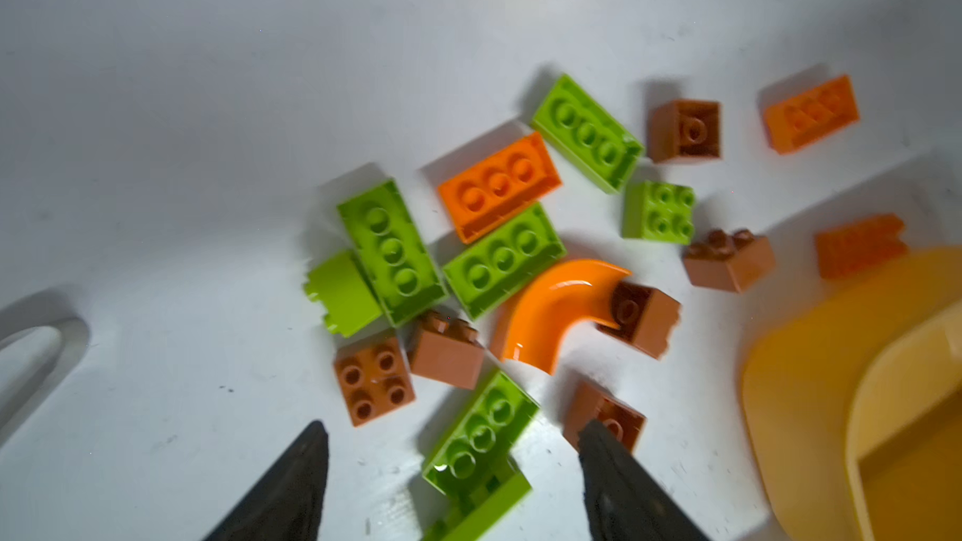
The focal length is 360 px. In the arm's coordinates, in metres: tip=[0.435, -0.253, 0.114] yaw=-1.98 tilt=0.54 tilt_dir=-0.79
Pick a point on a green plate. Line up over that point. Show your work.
Green plate: pixel (480, 430)
Spot straight below the gripper: (415, 359)
Offset right in the picture: about 0.038 m
Offset up in the picture: about -0.045 m
Picture right, in the arm's axes = (cos(yaw), sin(yaw)) = (cos(-1.98), sin(-1.98)) = (-0.398, -0.917)
Picture up, in the arm's axes = (-sin(yaw), cos(yaw)) = (0.917, -0.398)
Move = offset right * picture right + offset up * picture up = 0.038 * (-0.398, -0.917) + (-0.045) * (0.917, -0.398) = (-0.056, -0.017) m
Target = tip + move = (0.435, -0.253) + (-0.056, -0.017) = (0.379, -0.270) m
Distance to move = sqrt((-0.056)^2 + (-0.017)^2) = 0.059 m
Lined up already (within 0.02 m)? 0.059 >= 0.02, so no
